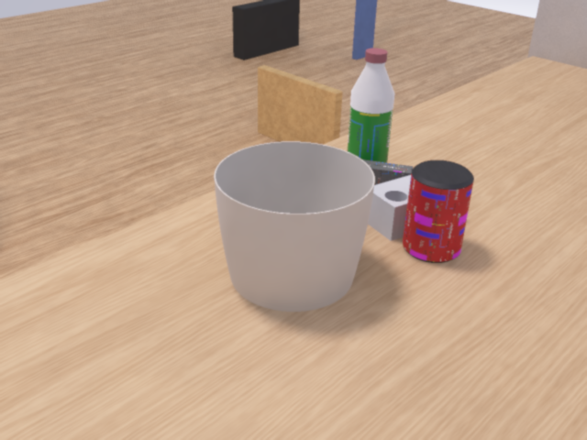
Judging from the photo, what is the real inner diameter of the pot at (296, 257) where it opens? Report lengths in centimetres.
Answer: 17.3 centimeters.
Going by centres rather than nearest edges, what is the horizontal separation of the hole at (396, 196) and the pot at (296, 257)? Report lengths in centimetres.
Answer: 17.2 centimeters.
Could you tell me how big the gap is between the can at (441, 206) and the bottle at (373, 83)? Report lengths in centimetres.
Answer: 13.8 centimeters.
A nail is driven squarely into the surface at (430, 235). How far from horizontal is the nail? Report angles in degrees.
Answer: 0°.
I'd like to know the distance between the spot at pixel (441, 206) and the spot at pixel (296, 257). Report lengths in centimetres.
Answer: 20.2 centimeters.
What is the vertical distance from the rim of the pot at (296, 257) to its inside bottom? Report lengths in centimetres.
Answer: 12.5 centimeters.
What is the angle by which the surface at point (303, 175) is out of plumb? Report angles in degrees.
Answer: 5°.
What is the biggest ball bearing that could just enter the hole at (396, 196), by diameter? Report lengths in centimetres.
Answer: 3.0 centimeters.
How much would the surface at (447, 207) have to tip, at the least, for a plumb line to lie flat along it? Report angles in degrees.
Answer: 0°.
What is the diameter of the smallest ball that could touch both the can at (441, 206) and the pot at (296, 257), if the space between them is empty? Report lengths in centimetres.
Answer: 6.5 centimeters.
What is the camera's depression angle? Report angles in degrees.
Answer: 31°.
